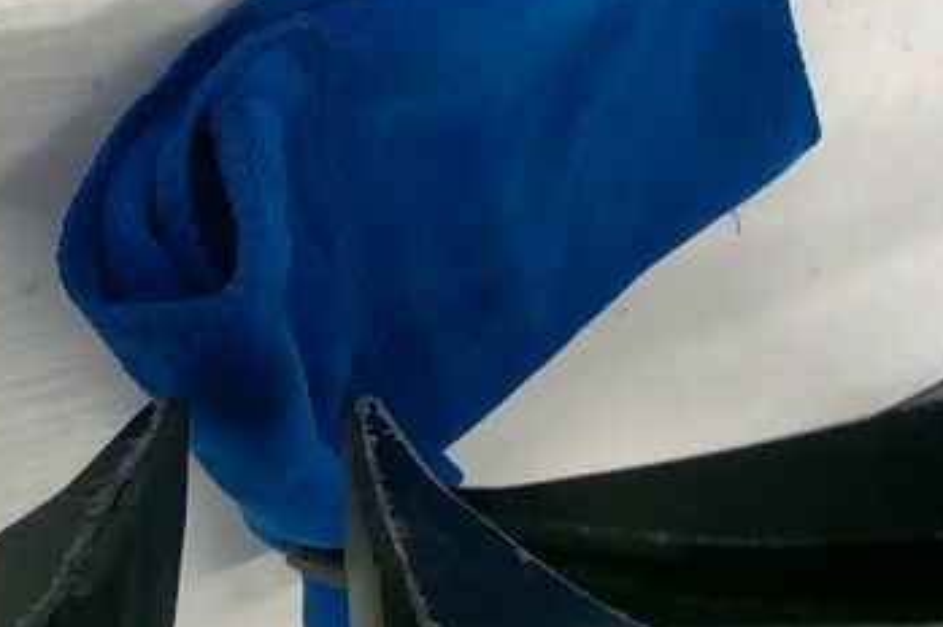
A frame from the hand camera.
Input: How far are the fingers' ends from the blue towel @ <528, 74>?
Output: Roughly 116 millimetres.
